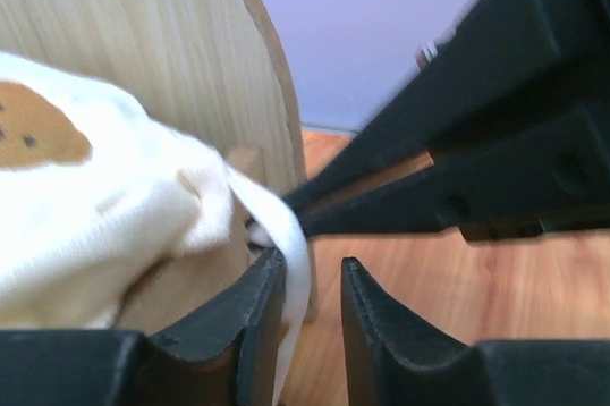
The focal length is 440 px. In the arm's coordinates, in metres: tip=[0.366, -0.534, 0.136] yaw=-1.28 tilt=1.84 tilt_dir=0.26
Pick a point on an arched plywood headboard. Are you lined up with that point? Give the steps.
Arched plywood headboard: at (157, 13)
Going straight down, the gripper lands at: (312, 262)
Error right in the image ~ -0.057 m
Error up in the image ~ 0.077 m
Image right, in the arm's axes = (cos(yaw), sin(yaw)) = (cos(-1.28), sin(-1.28)) = (0.287, -0.958)
Image up, in the arm's axes = (-sin(yaw), cos(yaw)) = (0.958, 0.287)
Move = error right * image right + error up * image up = -0.057 * (0.287, -0.958) + 0.077 * (0.958, 0.287) = (0.057, 0.077) m
Goal = tip + move = (0.366, -0.534) + (0.057, 0.077) = (0.423, -0.457) m
Distance to move = sqrt(0.057**2 + 0.077**2) = 0.096 m
Lined up (within 0.02 m)? 0.096 >= 0.02, so no
